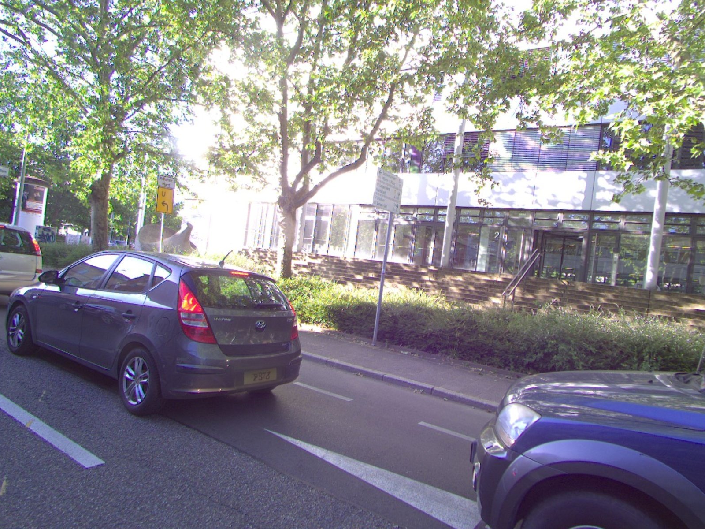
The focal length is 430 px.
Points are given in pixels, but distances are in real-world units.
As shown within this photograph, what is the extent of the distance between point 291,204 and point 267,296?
7.22m

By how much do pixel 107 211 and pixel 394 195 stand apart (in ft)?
45.1

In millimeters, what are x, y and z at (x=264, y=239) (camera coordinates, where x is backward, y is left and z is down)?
(-30434, 6016, -1628)

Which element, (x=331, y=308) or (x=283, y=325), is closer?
(x=283, y=325)

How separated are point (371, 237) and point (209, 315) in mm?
23010

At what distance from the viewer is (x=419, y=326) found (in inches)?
364

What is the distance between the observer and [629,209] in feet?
58.4

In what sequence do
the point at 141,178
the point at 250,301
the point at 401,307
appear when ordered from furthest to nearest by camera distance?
1. the point at 141,178
2. the point at 401,307
3. the point at 250,301

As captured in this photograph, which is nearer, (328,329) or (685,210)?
(328,329)

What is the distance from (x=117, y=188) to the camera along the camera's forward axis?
1920cm

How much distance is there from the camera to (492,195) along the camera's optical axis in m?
21.2

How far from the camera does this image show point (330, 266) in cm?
2018

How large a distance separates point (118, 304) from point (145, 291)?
0.40 m

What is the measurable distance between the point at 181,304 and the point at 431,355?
571 centimetres

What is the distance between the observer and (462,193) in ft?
72.5

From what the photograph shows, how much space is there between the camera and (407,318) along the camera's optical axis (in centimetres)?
949

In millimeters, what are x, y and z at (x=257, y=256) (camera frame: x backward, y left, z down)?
(-23214, 4948, -406)

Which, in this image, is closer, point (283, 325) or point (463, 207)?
point (283, 325)

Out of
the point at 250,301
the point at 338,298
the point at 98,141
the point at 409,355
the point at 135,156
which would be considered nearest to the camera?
the point at 250,301

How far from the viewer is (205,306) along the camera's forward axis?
13.4 ft

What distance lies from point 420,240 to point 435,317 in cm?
2343

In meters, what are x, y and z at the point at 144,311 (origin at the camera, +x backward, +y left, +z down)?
(-4.17, 1.93, 0.42)

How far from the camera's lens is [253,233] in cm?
3203
